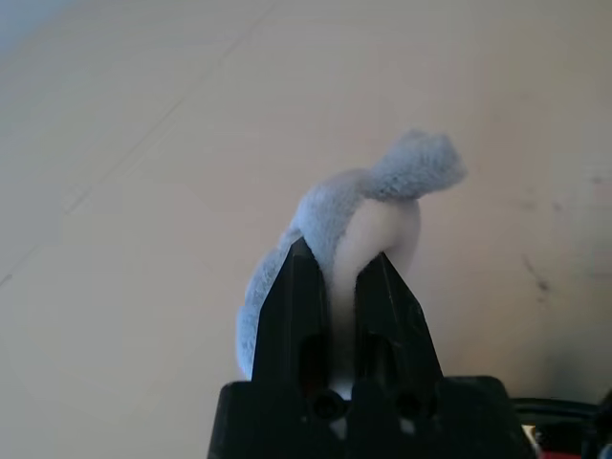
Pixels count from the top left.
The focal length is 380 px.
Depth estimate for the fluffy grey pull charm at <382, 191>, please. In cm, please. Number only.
10.9
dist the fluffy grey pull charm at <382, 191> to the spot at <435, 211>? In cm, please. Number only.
13.3
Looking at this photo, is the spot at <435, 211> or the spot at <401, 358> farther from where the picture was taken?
spot at <435, 211>
